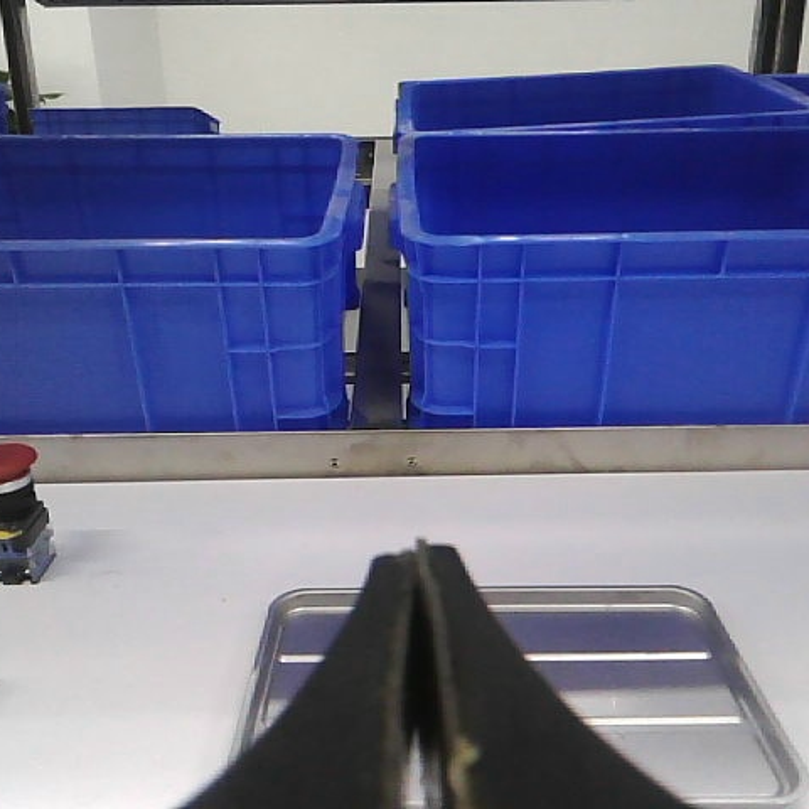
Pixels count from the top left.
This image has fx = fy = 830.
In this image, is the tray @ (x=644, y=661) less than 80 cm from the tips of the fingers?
yes
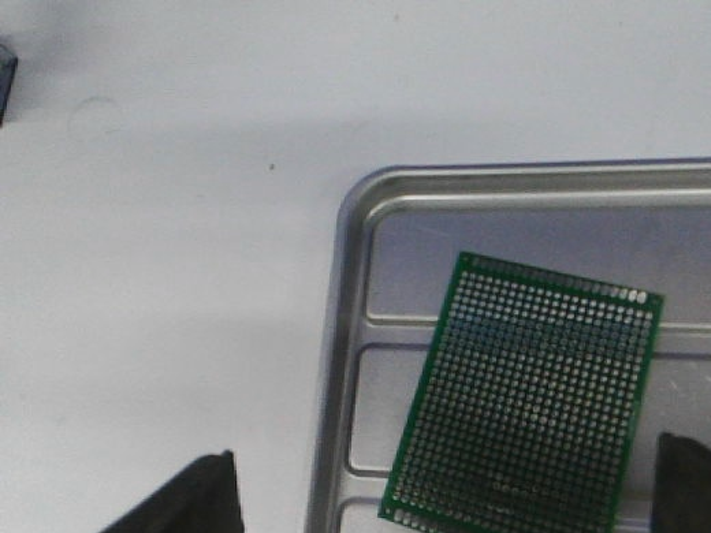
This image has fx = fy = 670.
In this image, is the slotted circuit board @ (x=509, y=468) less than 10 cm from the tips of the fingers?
yes
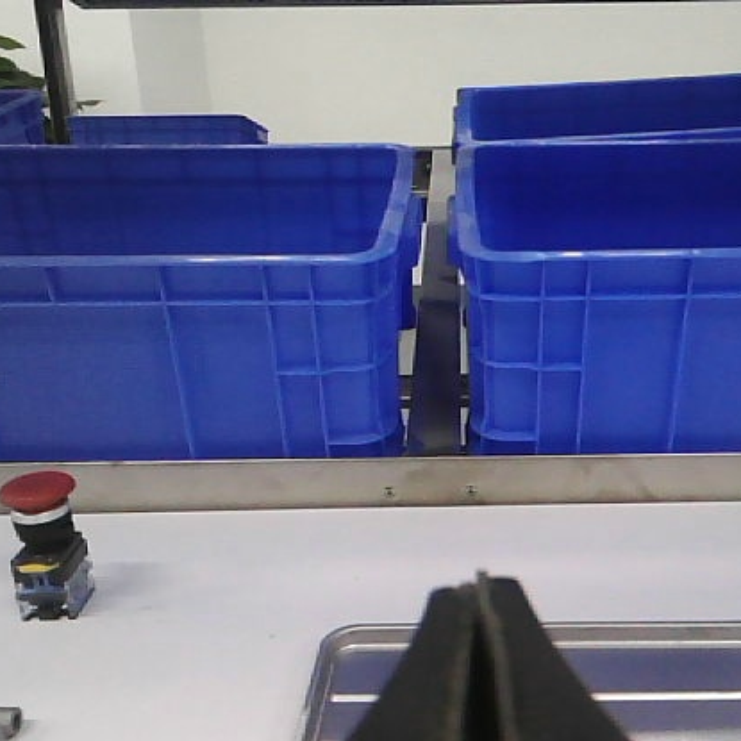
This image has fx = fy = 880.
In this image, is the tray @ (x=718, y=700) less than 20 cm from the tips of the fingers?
no
